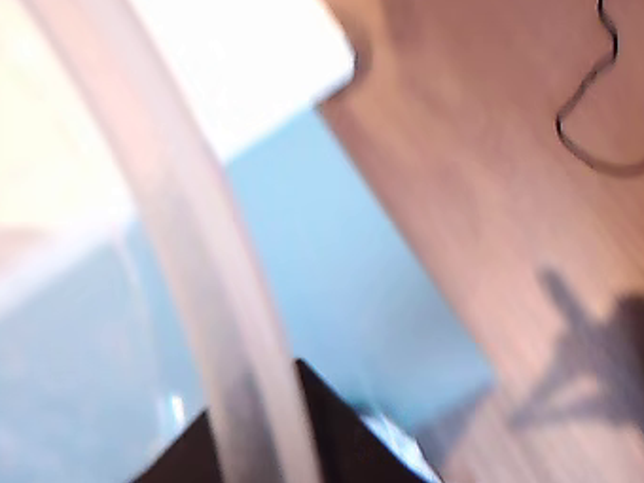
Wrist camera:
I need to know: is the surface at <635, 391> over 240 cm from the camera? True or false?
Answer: False
